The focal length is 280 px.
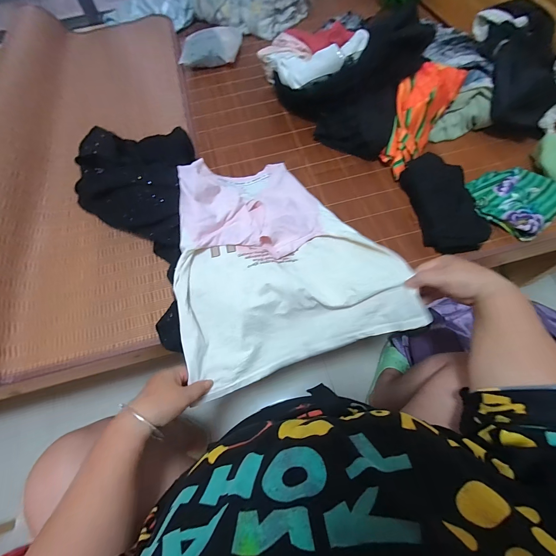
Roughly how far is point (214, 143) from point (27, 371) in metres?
0.620

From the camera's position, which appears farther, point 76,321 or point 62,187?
point 62,187

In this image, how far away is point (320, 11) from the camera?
1.094m

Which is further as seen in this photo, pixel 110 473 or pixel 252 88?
pixel 252 88

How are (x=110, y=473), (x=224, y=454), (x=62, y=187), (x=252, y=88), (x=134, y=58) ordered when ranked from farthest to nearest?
(x=134, y=58) → (x=252, y=88) → (x=62, y=187) → (x=110, y=473) → (x=224, y=454)

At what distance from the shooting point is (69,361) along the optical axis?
474 millimetres

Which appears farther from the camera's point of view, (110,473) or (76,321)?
(76,321)

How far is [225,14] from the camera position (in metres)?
0.944

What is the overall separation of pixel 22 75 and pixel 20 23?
0.332m

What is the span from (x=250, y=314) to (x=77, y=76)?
103.2 centimetres

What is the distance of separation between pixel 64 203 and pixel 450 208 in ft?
2.736

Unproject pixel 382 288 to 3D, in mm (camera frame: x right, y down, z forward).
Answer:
(169, 17, 449)

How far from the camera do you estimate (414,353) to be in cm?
73.8

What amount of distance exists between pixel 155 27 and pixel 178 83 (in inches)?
16.80

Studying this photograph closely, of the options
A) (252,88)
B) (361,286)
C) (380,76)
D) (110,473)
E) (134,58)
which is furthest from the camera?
(134,58)

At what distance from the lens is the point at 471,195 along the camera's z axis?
0.531 m

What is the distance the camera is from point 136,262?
0.564m

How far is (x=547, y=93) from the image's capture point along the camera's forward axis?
1.866ft

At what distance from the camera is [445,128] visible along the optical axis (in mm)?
649

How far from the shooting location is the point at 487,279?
1.162 ft

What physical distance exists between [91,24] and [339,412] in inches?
61.93

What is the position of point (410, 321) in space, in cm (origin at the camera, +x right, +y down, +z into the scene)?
(20.8, 6.9, 43.5)

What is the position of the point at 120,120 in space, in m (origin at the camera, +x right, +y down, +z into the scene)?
(-0.443, -0.441, 0.777)
